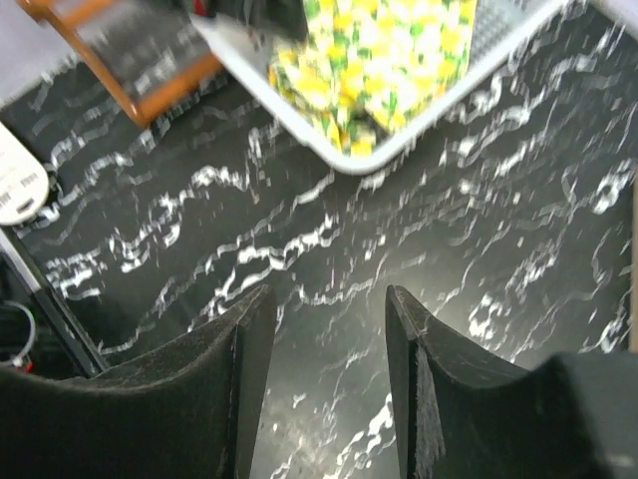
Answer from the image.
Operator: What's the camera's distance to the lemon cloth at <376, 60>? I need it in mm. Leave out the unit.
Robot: 497
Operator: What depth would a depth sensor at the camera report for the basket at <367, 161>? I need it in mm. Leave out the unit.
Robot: 372
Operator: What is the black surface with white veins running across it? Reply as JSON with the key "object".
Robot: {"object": "marble-patterned surface"}
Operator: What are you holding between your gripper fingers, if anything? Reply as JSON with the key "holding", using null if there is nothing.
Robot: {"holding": null}
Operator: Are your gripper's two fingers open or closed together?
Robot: The two fingers are open, with a gap between them.
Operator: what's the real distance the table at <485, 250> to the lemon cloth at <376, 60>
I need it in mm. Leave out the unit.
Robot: 251
